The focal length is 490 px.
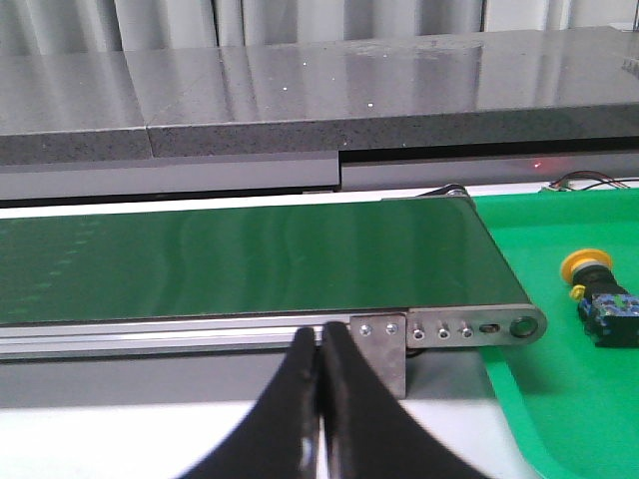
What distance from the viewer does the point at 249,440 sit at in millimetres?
70

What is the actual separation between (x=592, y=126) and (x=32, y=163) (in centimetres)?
65.7

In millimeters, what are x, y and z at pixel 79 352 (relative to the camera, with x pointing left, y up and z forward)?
(149, -79, 312)

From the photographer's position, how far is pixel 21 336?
12.05 inches

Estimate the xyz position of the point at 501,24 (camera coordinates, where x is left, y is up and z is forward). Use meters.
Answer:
(-0.427, 0.469, 1.142)

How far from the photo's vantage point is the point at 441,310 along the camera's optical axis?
0.952 ft

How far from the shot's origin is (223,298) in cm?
31.4

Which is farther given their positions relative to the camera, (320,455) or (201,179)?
(201,179)

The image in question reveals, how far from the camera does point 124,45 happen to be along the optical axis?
1162mm

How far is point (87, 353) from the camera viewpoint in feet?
1.028

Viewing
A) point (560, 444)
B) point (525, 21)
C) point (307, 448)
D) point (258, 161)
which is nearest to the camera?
point (307, 448)

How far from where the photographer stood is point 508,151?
23.92 inches

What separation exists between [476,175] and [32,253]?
0.485 meters

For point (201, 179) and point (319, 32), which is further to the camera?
point (319, 32)

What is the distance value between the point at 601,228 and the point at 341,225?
0.928 feet

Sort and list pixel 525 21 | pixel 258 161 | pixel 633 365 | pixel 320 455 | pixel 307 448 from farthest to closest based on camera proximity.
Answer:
pixel 525 21 > pixel 258 161 > pixel 633 365 > pixel 320 455 > pixel 307 448

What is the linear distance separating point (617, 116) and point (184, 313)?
52.3 cm

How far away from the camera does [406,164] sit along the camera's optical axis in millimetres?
608

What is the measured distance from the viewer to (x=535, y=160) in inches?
23.72

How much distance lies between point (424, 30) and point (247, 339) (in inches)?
41.67

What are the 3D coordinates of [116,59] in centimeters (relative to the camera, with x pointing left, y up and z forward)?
(41.1, 34.6, 101.9)

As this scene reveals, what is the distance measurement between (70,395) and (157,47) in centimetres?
102.5

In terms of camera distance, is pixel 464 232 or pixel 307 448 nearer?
pixel 307 448
